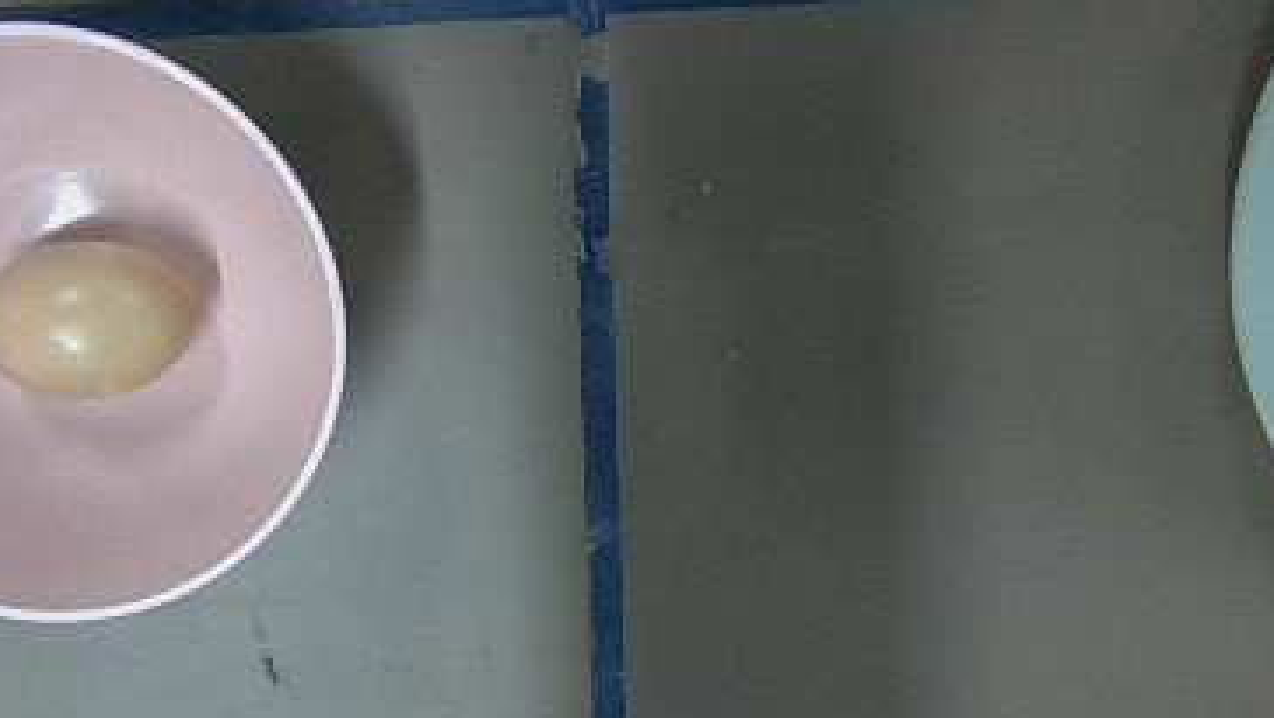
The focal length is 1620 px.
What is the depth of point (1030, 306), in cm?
46.4
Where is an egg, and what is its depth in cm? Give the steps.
Pixel: (85, 320)
Edges: (85, 243), (85, 397)
Apparent size = 397 − 243 = 154 px
True size ≈ 4.2 cm
Distance from the camera = focal length × true size / apparent size = 1620 × 4.2 / 154 = 44.2 cm
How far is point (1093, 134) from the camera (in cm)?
45.2
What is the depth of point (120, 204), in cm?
45.0
